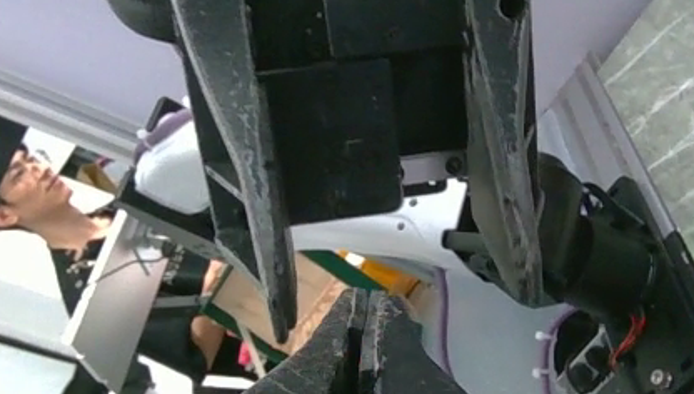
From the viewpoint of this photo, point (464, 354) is 72 cm away.
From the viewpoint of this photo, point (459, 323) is 76 cm away.
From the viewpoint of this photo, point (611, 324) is 50 cm away.
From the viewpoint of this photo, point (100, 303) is 101 cm away.
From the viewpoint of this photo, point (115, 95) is 78 cm away.
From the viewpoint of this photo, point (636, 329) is 48 cm away.
